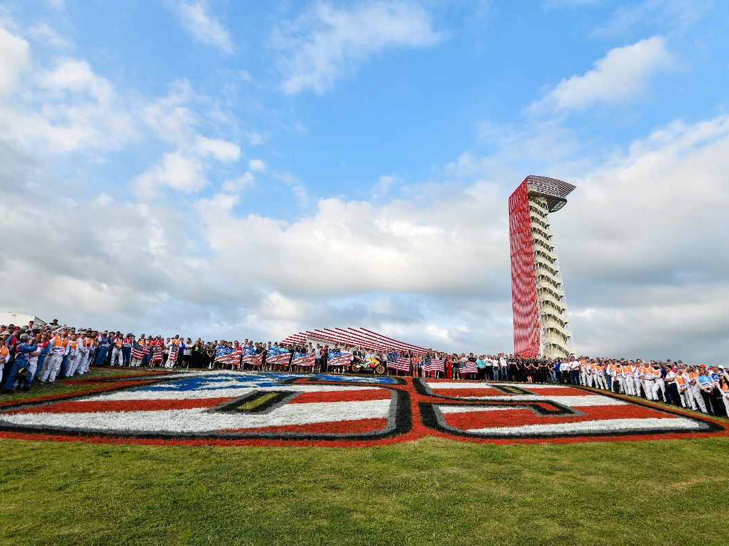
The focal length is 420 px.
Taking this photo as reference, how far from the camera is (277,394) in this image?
65.0 feet

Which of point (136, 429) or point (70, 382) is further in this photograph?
point (70, 382)

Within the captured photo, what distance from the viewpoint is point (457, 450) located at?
37.3 ft

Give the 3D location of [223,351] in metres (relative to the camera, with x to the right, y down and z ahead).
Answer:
(-11.78, 6.66, 34.24)

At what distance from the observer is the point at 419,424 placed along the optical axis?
47.4 ft

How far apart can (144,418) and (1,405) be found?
19.3 feet

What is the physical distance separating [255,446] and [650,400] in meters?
24.8

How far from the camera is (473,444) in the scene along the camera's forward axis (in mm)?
12146

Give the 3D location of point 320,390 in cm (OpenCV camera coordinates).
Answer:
(-236, 622, 2170)

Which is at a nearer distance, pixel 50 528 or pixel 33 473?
pixel 50 528

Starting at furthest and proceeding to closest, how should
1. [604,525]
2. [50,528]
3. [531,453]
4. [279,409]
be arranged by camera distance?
[279,409], [531,453], [604,525], [50,528]

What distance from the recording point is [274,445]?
11008mm

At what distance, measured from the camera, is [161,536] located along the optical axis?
598 centimetres

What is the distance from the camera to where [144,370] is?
29284 millimetres

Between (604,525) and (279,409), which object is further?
(279,409)

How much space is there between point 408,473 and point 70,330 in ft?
77.9

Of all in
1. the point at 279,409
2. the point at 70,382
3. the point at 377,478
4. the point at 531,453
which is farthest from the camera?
the point at 70,382

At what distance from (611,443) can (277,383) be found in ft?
54.5

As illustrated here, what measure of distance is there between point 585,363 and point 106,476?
3399cm

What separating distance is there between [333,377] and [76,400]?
16.5m

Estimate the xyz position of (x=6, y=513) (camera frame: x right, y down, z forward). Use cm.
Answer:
(-557, 376, 624)

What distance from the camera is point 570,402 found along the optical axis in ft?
71.1

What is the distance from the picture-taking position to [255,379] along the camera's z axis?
25.3m
